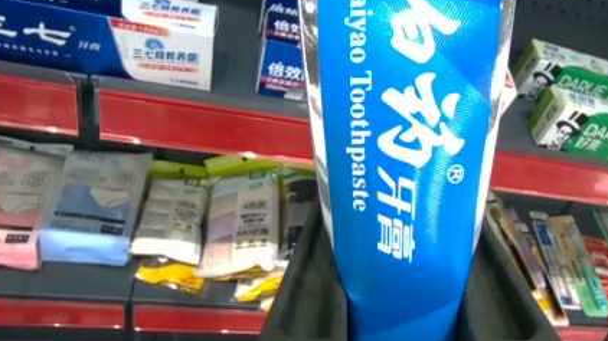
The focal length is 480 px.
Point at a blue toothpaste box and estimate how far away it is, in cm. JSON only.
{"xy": [281, 82], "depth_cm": 39.8}
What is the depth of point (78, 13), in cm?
33.1
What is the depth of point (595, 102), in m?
0.458
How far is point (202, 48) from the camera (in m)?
0.361
